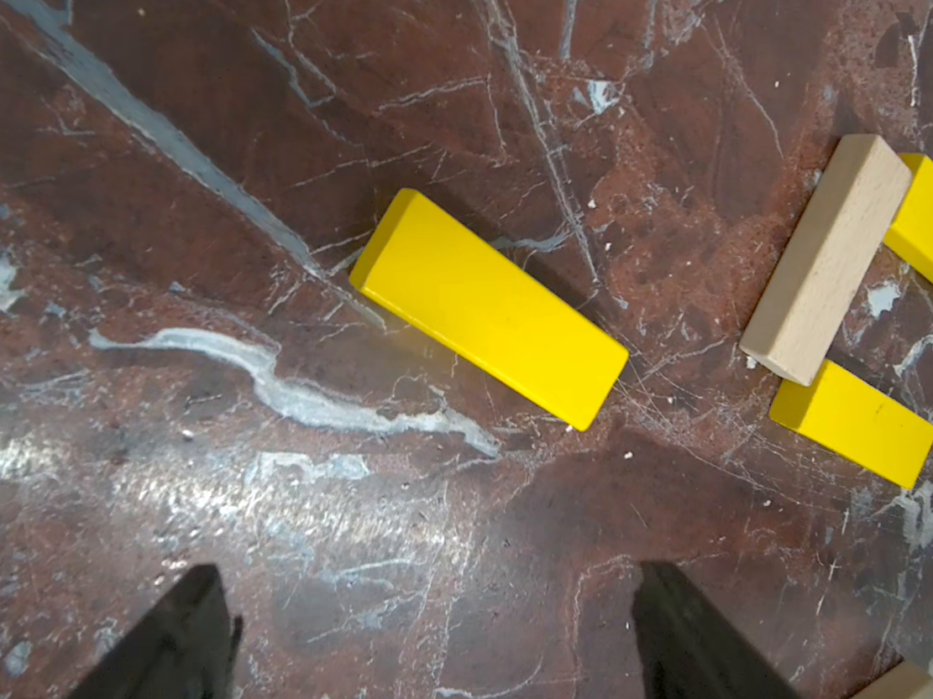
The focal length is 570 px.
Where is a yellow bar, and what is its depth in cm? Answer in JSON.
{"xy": [841, 410], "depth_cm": 23.2}
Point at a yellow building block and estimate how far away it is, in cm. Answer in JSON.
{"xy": [432, 273], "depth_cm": 15.7}
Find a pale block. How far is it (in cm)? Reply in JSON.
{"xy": [841, 228], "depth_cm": 21.3}
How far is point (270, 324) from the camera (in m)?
0.159
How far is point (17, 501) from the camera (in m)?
0.144
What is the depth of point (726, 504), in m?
0.239
